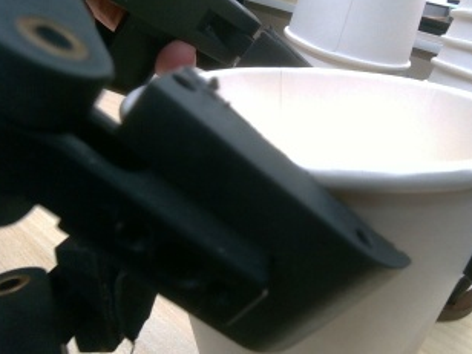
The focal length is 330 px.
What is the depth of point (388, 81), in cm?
11.0
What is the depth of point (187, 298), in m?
0.033
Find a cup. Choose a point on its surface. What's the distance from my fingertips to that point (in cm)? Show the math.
Where the fingertips would meet: at (306, 189), depth ≈ 11.2 cm
Cup: at (351, 29), depth ≈ 18.8 cm
Ahead = object depth - fingertip depth = 18.8 - 11.2 = 7.6 cm
Right of the fingertips ≈ 3.2 cm
Down from the fingertips ≈ -8.6 cm
Distance = sqrt(ahead^2 + right^2 + down^2) = sqrt(7.6^2 + 3.2^2 + (-8.6)^2) = 11.9 cm
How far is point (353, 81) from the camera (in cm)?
11.6
